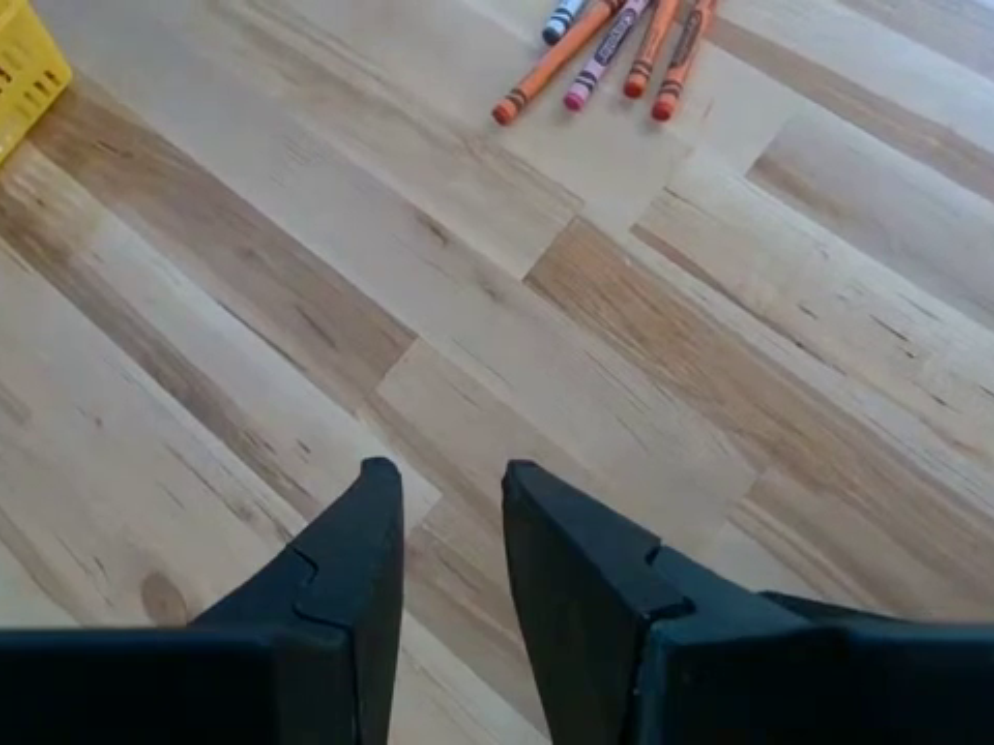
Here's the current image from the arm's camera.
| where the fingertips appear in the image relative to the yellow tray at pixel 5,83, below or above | Below. |
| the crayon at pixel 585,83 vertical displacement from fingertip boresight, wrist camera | 0.071 m up. |
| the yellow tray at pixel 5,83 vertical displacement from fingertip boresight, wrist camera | 0.073 m up. |
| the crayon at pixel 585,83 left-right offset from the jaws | 0.068 m to the right. |
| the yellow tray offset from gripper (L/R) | 0.188 m to the left. |
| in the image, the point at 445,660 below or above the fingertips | Below. |
